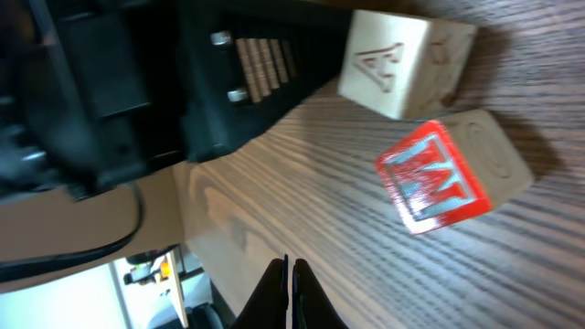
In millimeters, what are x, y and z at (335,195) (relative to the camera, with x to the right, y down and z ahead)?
(28, 19, 177)

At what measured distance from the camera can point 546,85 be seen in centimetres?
8.6

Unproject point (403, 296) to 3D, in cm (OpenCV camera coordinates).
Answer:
(5.8, 6.7, 14.9)

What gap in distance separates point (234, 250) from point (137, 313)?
2.243m

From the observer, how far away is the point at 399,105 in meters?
0.094

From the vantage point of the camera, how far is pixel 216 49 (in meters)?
0.106

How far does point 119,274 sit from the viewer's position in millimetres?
1995

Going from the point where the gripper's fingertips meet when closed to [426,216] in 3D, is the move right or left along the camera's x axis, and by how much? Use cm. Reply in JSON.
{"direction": "right", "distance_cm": 4.3}

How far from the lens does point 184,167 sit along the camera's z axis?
0.491m

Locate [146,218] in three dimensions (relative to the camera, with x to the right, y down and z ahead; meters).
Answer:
(-0.279, 0.108, 0.576)

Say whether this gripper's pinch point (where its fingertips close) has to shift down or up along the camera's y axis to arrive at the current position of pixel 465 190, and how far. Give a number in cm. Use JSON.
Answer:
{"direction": "up", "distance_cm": 2.7}

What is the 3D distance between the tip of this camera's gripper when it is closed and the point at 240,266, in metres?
0.283

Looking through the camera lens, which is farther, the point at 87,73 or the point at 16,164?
the point at 16,164

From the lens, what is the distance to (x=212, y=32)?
0.343ft

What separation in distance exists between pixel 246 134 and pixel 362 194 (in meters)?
0.077

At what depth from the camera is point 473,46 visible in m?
0.099

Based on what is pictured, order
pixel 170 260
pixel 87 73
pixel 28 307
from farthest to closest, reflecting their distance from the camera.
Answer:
pixel 28 307
pixel 170 260
pixel 87 73

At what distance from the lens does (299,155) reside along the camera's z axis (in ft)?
0.656

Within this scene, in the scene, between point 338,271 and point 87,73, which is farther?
point 338,271

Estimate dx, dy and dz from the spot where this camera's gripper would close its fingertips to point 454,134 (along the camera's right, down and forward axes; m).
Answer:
(0.047, -0.043, -0.011)

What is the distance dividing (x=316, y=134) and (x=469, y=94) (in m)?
0.090

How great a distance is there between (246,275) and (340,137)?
0.802ft

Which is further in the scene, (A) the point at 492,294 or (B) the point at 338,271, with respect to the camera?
(B) the point at 338,271

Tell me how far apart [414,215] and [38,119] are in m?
0.132

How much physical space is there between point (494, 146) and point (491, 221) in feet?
0.108

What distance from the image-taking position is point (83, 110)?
0.082 meters

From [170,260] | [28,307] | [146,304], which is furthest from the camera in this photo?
[146,304]
